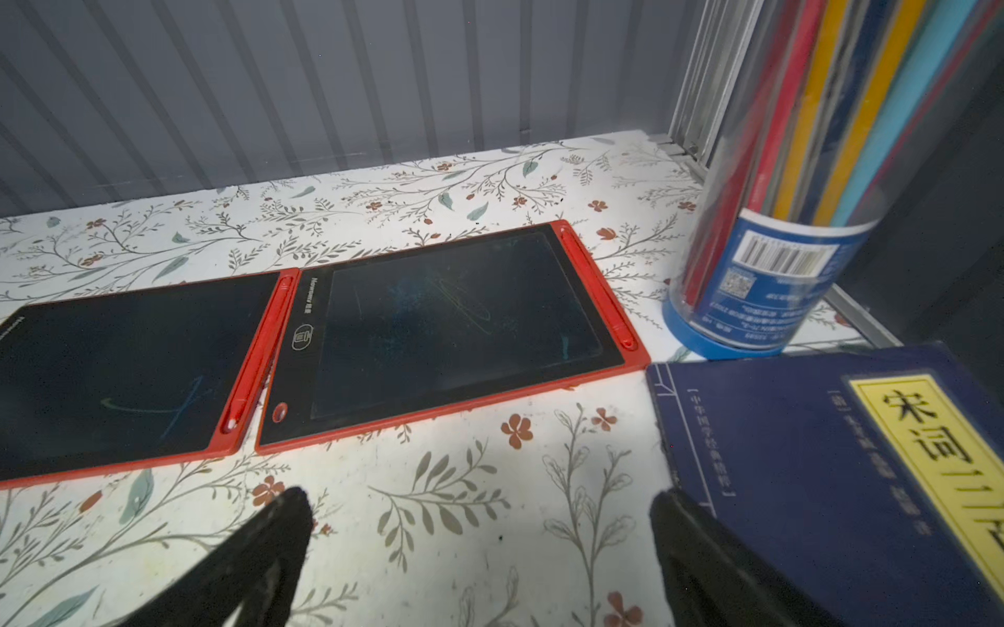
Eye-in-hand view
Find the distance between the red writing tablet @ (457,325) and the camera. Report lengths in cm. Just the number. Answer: 22.3
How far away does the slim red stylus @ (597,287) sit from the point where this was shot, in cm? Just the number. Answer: 23.8
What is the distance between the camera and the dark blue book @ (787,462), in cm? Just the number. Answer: 15.0
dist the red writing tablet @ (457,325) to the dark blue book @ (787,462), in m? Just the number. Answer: 0.173
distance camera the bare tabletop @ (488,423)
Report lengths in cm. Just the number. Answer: 18.3
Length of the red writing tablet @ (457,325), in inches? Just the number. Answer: 8.5
